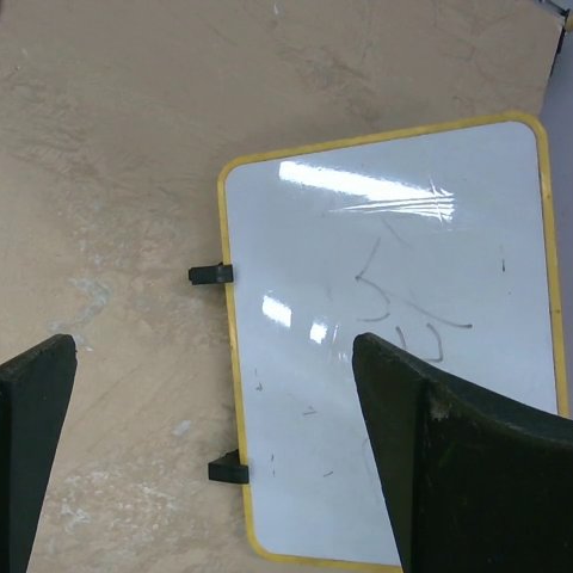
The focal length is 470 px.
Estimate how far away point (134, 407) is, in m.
0.36
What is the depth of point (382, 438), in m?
0.12
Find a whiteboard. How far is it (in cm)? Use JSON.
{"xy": [404, 235], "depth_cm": 30.9}
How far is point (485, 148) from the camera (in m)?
0.29
